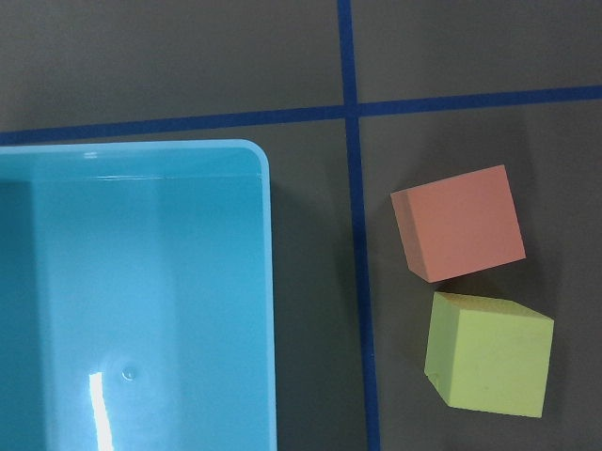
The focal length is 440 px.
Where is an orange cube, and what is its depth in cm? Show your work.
Pixel: (456, 221)
Opposite edges: (446, 178), (470, 271)
Size in the image = √((470 - 446)² + (271 - 178)²) = 96 px
Real size ≈ 6.0 cm
Distance from the camera = focal length · real size / size in the image = 440 · 6.0 / 96 = 27.5 cm
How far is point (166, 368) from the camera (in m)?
0.34
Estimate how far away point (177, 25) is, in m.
0.33
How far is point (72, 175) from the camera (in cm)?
31.9
